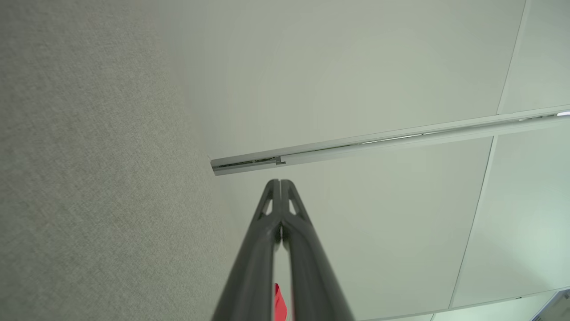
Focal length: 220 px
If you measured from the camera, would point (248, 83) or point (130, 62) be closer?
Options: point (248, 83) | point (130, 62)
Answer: point (130, 62)
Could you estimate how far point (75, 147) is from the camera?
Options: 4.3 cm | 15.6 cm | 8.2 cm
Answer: 15.6 cm
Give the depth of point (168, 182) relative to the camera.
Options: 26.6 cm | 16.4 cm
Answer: 26.6 cm
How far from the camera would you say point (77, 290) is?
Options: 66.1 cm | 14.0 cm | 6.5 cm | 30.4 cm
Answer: 14.0 cm
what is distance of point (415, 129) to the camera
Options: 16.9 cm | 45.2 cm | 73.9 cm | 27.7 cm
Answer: 73.9 cm
